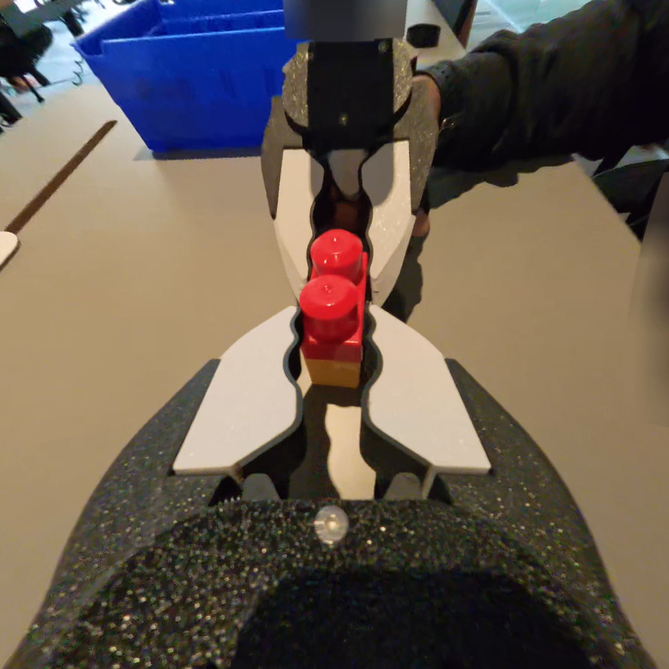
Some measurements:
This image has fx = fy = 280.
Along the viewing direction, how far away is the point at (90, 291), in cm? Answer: The depth is 24.2 centimeters.
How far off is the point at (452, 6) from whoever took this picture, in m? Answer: 0.683 meters.
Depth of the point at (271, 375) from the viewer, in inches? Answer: Around 3.5 inches.
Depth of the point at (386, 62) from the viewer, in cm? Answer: I'd estimate 15.1 centimeters.
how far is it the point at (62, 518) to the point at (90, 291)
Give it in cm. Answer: Best guess: 17.5 centimeters.
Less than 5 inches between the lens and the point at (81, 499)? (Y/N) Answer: N
